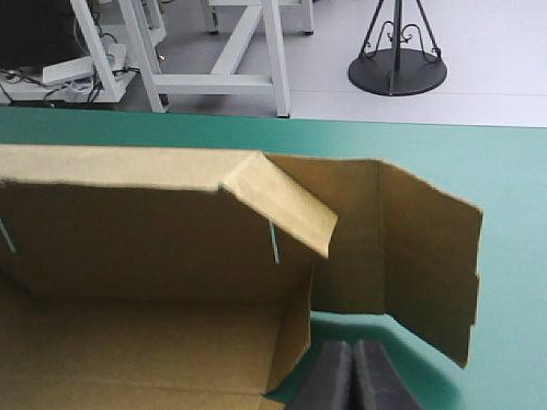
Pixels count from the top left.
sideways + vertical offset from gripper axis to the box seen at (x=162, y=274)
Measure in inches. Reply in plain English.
Move 7 inches left and 6 inches down.
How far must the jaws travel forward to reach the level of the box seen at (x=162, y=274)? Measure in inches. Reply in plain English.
Approx. 15 inches.
